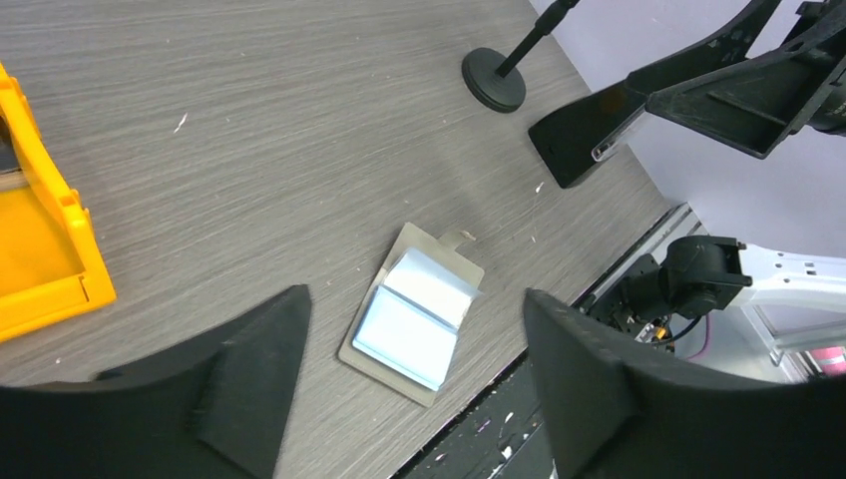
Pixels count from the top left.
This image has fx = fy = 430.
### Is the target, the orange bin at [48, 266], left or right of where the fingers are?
left

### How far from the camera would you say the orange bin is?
30.9 cm

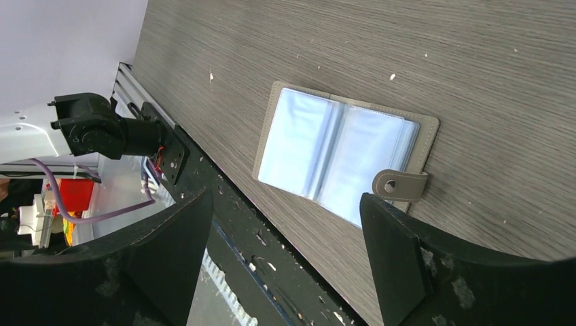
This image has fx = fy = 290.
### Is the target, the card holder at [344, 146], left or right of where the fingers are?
right

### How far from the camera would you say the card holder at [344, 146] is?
25.8 cm

